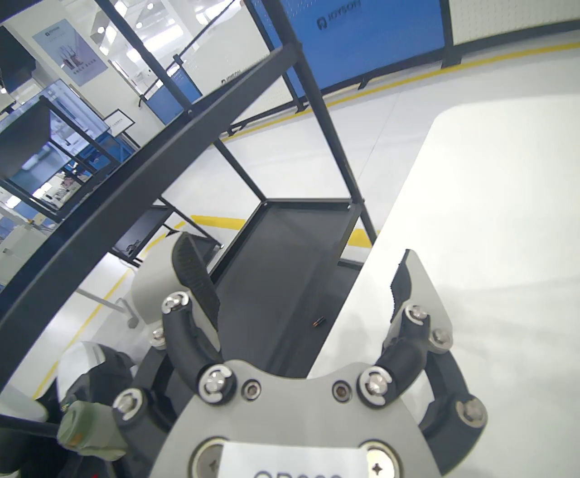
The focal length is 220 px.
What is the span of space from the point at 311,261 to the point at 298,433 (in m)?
0.450

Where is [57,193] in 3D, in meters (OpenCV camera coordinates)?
(-2.092, -0.400, 1.763)

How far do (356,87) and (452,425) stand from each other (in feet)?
8.263

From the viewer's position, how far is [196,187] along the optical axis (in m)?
2.153

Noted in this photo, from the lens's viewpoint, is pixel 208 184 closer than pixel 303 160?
No

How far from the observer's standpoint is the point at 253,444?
5.1 cm

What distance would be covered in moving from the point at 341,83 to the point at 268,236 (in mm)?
2046

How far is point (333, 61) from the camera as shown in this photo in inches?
72.48

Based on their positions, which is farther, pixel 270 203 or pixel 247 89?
pixel 270 203

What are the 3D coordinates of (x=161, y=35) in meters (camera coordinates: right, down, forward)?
(-1.673, -2.556, 2.495)

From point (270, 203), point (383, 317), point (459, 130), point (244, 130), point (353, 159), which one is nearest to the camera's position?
point (383, 317)

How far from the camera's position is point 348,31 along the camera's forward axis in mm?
1619

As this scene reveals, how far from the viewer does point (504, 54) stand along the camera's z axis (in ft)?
4.164

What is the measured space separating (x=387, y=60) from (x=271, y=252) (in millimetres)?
2035

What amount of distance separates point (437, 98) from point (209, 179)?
1.972m

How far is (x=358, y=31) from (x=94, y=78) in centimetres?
275.6

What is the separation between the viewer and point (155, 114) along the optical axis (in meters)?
2.743

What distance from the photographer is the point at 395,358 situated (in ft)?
0.223

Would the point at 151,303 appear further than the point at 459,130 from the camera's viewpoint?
No

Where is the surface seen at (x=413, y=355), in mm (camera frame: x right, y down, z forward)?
(38, 38, 68)

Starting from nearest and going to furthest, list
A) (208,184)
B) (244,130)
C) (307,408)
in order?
1. (307,408)
2. (208,184)
3. (244,130)

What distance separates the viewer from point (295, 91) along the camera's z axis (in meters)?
2.158

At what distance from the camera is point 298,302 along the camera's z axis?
45.1cm
